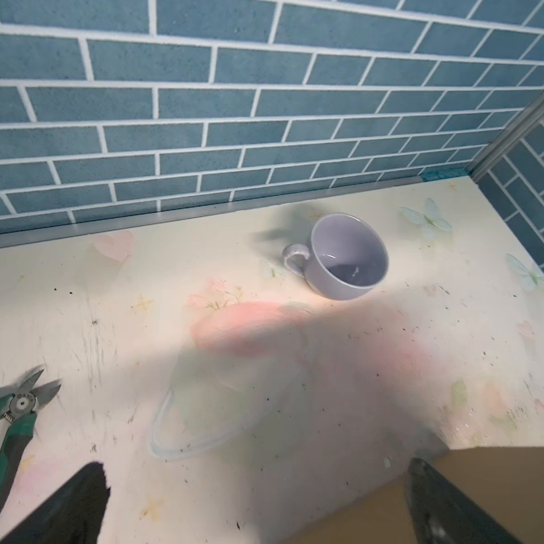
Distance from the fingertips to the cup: 0.427 meters.
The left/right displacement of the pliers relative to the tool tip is 0.245 meters to the left.
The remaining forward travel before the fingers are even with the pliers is 0.169 meters.
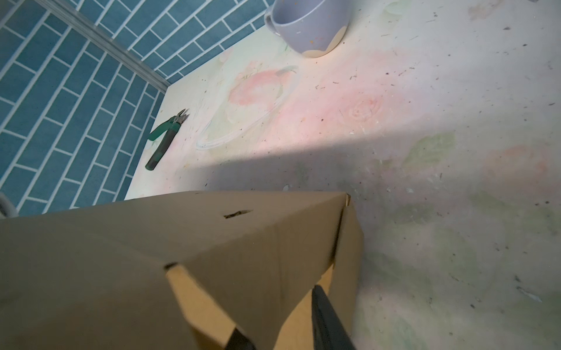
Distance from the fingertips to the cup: 0.307 meters.
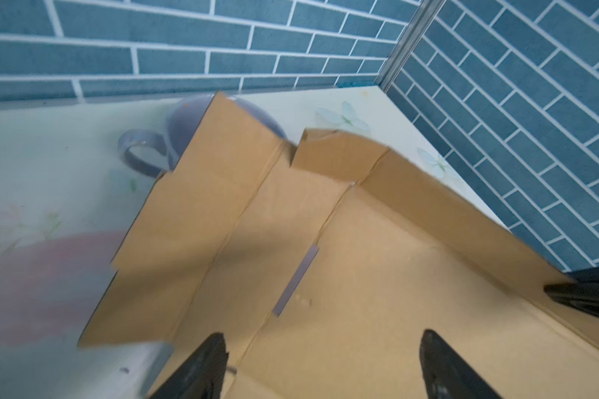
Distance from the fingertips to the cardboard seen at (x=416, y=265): 0.119 meters.
